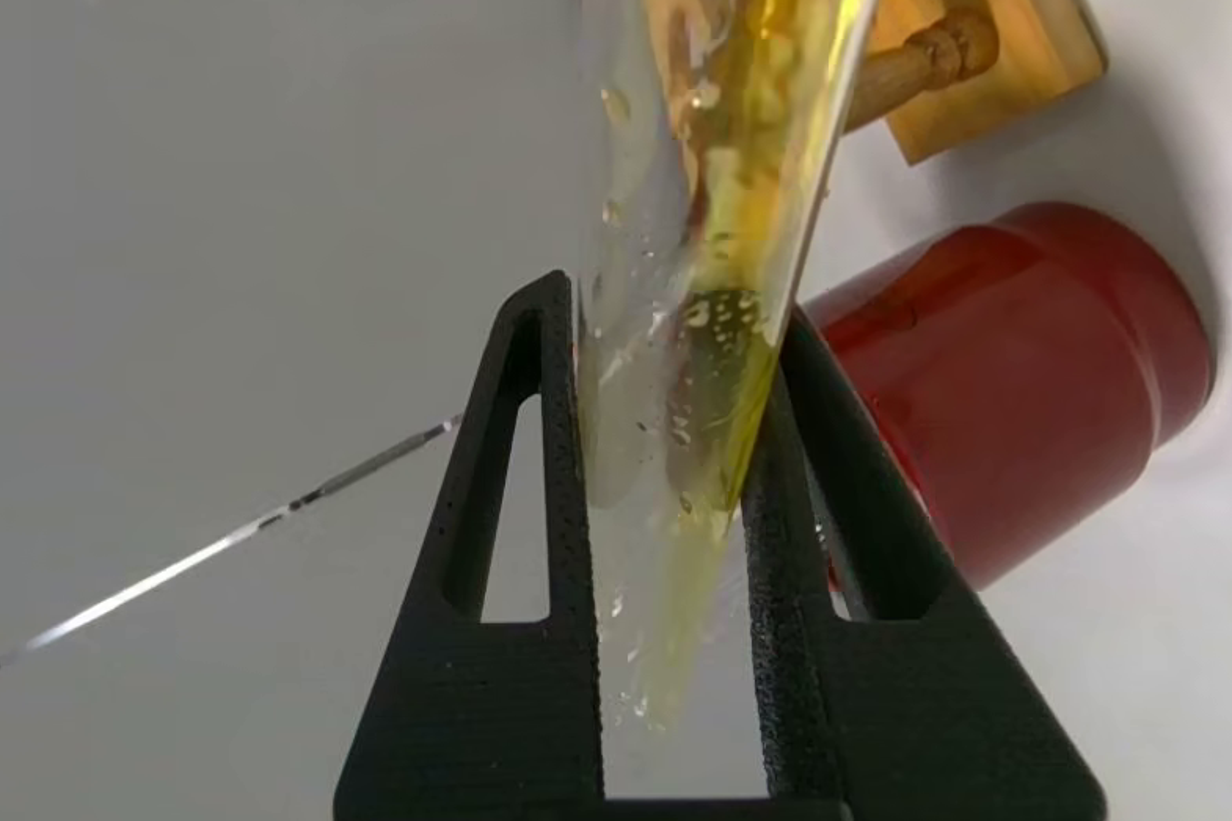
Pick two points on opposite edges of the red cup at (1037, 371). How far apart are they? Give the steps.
Real size ≈ 7.2 cm
Opposite edges: (954, 230), (1112, 497)
Size in pixels = √((1112 − 954)² + (497 − 230)²) = 310 px
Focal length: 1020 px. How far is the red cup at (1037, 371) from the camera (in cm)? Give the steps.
Distance = focal length × real size / size in pixels = 1020 × 7.2 / 310 = 23.7 cm
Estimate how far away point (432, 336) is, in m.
0.414
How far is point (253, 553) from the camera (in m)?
0.392
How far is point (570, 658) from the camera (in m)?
0.080
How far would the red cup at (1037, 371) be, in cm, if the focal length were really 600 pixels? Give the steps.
Distance = focal length × real size / size in pixels = 600 × 7.2 / 310 = 13.9 cm
